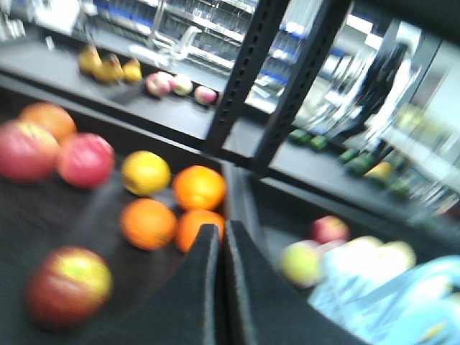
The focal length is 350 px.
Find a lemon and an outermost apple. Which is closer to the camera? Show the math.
Lemon: pixel (146, 172), depth ≈ 64.7 cm
Outermost apple: pixel (70, 287), depth ≈ 34.3 cm
Depths: 34.3 < 64.7
Answer: outermost apple
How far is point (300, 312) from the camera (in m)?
0.07
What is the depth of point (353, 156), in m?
1.64
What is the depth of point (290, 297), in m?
0.07
